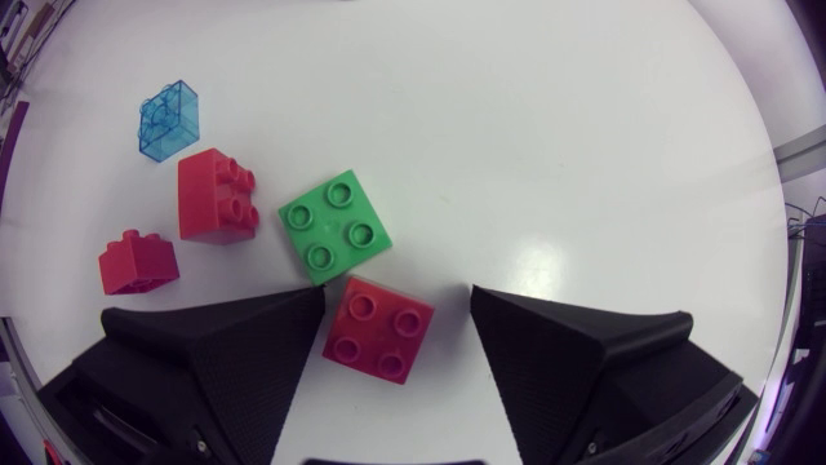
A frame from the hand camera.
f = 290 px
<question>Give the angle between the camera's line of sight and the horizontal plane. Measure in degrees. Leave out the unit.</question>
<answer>82</answer>
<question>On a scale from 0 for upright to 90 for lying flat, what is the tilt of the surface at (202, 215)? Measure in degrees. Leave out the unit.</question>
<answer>88</answer>
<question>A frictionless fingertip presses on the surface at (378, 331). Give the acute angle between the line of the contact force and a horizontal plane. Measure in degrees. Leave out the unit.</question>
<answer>89</answer>
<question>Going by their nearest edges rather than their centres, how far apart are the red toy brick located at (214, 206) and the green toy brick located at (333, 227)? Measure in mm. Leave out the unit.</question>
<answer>14</answer>
